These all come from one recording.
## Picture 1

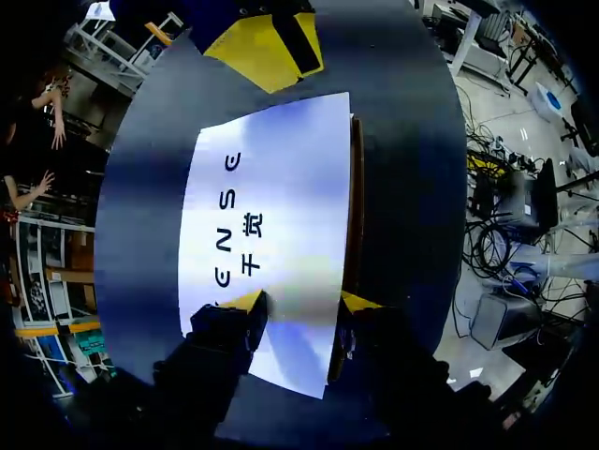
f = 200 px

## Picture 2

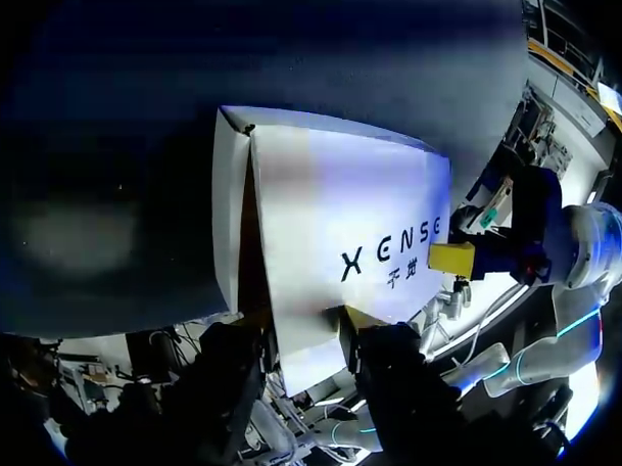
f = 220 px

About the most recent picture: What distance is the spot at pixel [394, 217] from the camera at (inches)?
4.7 inches
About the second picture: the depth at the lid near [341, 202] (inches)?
3.7 inches
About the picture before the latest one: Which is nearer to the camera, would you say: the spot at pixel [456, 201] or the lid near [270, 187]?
the lid near [270, 187]
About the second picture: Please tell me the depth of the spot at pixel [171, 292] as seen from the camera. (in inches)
6.2 inches
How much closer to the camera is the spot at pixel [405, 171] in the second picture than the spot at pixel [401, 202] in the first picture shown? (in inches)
1.1 inches
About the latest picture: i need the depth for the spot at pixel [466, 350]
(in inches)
140.6 inches
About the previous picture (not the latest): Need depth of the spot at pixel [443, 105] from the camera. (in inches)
5.5 inches
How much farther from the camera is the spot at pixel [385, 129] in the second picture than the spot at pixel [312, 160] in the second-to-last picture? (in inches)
2.1 inches
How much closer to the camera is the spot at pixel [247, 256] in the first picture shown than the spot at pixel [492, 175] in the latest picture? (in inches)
110.3 inches
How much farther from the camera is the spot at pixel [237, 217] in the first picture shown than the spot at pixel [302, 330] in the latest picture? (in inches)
0.8 inches
